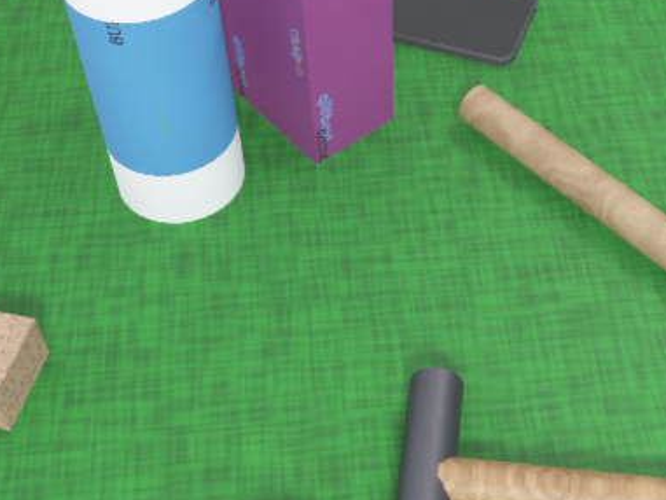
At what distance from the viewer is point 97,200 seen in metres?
0.692

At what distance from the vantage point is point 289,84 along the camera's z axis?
0.671 meters

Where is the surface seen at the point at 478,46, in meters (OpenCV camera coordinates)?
(0.094, -0.132, 0.748)

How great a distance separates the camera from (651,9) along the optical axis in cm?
77.5

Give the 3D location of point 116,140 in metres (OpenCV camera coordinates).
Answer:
(-0.118, -0.060, 0.637)

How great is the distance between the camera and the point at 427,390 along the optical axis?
569 millimetres

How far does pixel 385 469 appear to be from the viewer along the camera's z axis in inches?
22.54

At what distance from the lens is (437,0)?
2.553 ft

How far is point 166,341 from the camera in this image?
2.056 ft

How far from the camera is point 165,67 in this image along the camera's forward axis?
0.586m

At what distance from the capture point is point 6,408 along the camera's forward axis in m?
0.587
